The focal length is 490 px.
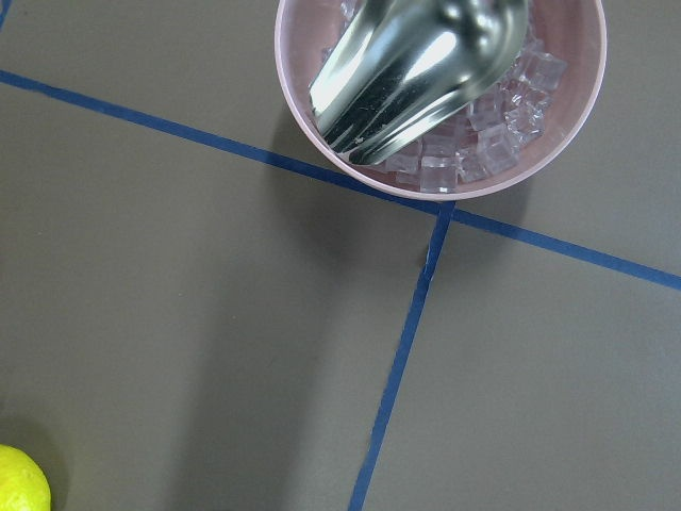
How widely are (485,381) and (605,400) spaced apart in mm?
91

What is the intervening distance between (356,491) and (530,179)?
0.28m

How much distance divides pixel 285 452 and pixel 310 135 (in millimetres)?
238

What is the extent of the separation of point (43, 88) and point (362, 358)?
34.1cm

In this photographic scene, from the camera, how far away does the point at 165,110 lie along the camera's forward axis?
40.0cm

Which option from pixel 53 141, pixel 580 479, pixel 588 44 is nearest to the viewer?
pixel 588 44

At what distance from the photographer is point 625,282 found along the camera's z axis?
378 mm

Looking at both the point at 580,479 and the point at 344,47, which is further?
the point at 580,479

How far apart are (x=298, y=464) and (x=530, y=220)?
10.21 inches

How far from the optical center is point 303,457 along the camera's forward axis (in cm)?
37.5

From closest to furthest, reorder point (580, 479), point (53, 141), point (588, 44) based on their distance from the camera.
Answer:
point (588, 44)
point (580, 479)
point (53, 141)

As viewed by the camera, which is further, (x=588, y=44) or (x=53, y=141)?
(x=53, y=141)

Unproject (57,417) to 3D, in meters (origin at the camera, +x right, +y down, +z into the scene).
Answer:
(-0.222, 0.128, 0.383)

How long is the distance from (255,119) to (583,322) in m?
0.30

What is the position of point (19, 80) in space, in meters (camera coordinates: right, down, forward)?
(-0.267, -0.144, 0.406)

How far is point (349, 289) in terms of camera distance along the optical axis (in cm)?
38.4

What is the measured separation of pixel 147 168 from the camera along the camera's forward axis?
39.7cm

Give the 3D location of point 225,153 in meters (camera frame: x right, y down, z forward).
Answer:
(-0.094, -0.080, 0.396)

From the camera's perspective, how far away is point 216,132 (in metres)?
0.40

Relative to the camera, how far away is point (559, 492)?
367 millimetres

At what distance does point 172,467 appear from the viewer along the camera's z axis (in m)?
0.38

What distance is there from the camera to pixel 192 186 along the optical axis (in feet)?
1.29

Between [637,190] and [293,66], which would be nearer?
[293,66]
